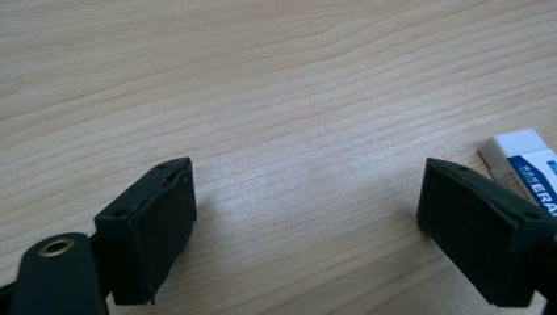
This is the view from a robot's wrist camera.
Please report the distance between the lens and pixel column 188, row 284.
about 90 mm
What's the range from the camera to pixel column 243, row 53?
about 140 mm
Give a pixel on an eraser, and its distance along the optical axis in mm. Not visible? Then just say N/A.
column 526, row 164, 98 mm
